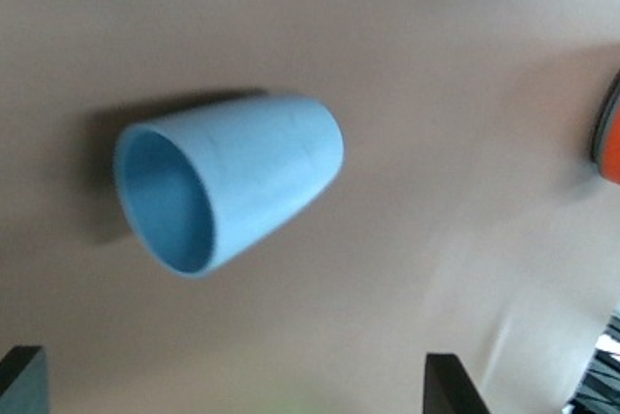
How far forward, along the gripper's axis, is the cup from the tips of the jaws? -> 118 mm
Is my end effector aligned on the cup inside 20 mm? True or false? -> false
